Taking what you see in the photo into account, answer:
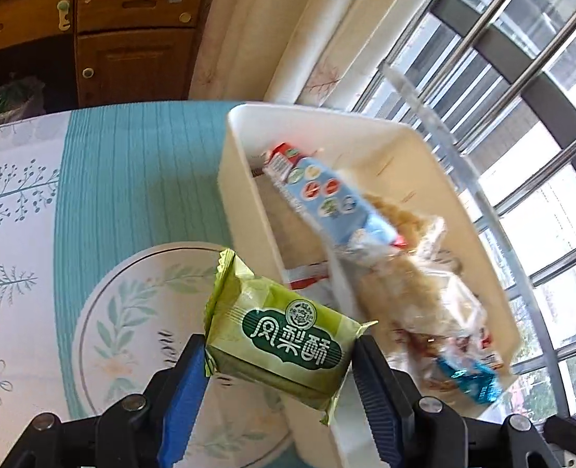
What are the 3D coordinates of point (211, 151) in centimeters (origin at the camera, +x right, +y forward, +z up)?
(-8.5, 34.7, 9.4)

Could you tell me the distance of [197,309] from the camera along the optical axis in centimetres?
25.4

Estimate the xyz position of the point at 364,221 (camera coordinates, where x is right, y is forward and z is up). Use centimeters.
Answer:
(5.2, 21.3, 0.9)

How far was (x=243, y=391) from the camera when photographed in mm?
232

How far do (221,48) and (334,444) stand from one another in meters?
0.689

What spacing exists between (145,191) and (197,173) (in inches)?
2.35

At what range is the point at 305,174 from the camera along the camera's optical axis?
27.3cm

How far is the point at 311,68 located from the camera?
1.344 feet

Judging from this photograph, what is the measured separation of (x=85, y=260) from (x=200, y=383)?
0.206 metres

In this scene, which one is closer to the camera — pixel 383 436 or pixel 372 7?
pixel 383 436

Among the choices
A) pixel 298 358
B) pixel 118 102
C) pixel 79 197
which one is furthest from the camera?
pixel 118 102

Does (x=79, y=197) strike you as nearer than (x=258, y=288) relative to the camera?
No

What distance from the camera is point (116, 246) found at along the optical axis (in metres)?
0.255

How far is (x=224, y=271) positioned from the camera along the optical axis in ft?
0.386

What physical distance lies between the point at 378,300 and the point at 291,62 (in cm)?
33.0

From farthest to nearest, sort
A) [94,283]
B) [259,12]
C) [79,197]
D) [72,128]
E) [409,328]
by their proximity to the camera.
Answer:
[259,12]
[72,128]
[79,197]
[94,283]
[409,328]

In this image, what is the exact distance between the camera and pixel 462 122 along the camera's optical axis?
1.459 ft

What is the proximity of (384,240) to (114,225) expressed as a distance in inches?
9.15

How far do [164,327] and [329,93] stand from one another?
388 mm

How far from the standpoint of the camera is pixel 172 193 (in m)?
0.302

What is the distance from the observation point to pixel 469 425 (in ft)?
0.203

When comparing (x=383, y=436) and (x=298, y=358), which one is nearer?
(x=383, y=436)

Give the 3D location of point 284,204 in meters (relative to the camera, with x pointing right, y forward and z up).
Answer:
(-0.004, 0.324, 0.030)
